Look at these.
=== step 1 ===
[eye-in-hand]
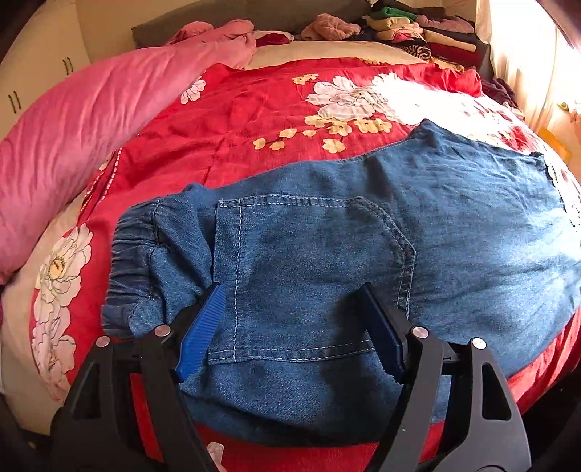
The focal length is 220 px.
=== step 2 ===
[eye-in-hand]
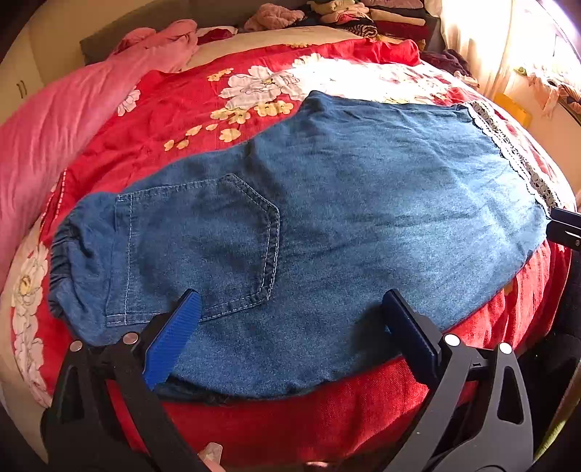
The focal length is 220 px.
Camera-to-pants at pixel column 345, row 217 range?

roughly 132mm

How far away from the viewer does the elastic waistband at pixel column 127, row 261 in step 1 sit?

roughly 94mm

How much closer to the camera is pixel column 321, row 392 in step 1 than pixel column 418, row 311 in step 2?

21mm

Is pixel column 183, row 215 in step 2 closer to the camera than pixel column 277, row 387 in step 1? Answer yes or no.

no

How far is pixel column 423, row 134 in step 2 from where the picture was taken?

roughly 178mm

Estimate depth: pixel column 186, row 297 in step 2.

roughly 93mm

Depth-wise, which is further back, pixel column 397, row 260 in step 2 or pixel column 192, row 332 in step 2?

pixel column 397, row 260 in step 2

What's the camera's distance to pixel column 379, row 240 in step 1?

roughly 119mm

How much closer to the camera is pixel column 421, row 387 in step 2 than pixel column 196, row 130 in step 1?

154mm

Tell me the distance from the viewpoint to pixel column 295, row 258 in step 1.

roughly 117mm

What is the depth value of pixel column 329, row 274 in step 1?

roughly 113mm

